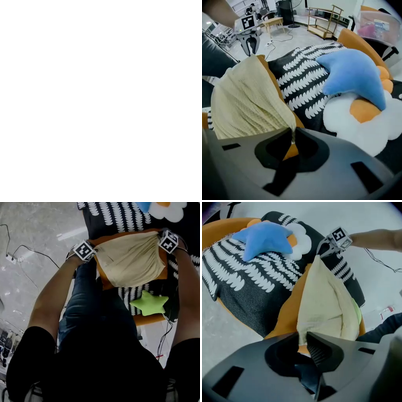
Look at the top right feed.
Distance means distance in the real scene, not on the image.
Now find how far the point at (x=298, y=72) is from the point at (x=292, y=47). A rough figure will do. Write numbers in words. nine hundred sixty-three millimetres
How far do you reckon the point at (x=333, y=53) is from the point at (x=306, y=69)? A rough figure will do. Write numbers in words. one hundred forty-seven millimetres
what is distance of the point at (x=333, y=53) to the camera
A rough figure will do. Write numbers in words. two hundred four millimetres
How far away from the viewer does the point at (x=339, y=91) sit? A rough figure will do. Write numbers in words. one hundred eighty-five millimetres
please estimate depth for the point at (x=298, y=72)
A rough figure will do. Write numbers in words. two hundred sixty-five millimetres
